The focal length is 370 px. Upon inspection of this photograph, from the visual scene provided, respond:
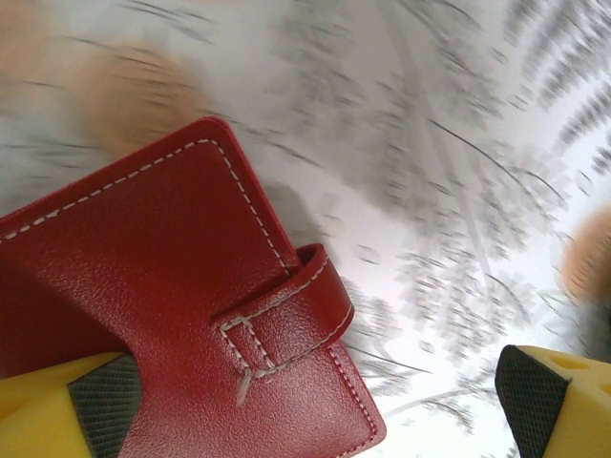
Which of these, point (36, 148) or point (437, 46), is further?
point (437, 46)

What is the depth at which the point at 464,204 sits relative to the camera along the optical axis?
12.3cm

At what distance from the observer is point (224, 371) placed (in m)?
0.096

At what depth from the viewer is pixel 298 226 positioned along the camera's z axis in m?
0.107

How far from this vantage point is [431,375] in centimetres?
14.1

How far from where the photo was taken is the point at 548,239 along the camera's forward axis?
139 mm

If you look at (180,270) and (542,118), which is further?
(542,118)

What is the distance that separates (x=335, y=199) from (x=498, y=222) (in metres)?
0.063

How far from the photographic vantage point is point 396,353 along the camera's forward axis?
0.433ft

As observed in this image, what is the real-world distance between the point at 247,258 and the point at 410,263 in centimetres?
5.8

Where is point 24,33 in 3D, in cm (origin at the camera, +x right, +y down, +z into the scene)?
(-5.9, -4.0, 7.6)

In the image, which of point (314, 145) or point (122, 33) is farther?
point (314, 145)

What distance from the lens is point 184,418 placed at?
0.098 meters

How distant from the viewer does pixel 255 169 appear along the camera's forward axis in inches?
3.87

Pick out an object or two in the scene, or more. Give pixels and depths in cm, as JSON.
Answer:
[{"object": "case", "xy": [162, 315], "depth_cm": 8.9}]

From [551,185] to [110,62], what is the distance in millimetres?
142

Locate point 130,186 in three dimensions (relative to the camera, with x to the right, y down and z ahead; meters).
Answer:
(-0.039, -0.009, 0.080)

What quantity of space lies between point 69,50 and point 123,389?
3.07 inches
